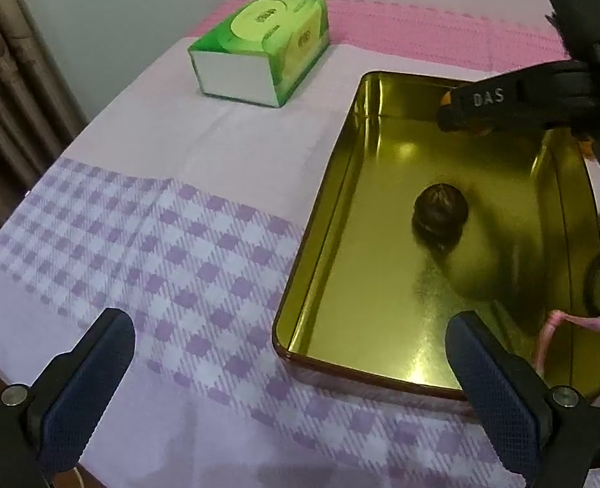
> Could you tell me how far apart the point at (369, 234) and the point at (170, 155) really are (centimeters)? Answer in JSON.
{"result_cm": 19.5}
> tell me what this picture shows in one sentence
a gripper reaches over a table with a purple and white checked cloth, where a shiny gold tray has a small round brown thing in it and a green and white box sits behind, with part of another black device labelled "das" at the upper right.
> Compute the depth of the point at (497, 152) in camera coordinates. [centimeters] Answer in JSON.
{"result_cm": 29.4}
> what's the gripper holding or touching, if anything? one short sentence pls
it isn't holding anything between its fingers.
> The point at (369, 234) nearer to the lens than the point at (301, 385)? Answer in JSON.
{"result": false}
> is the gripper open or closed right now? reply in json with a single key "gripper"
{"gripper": "open"}
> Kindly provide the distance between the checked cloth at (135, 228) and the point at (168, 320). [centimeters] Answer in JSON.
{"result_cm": 9.2}
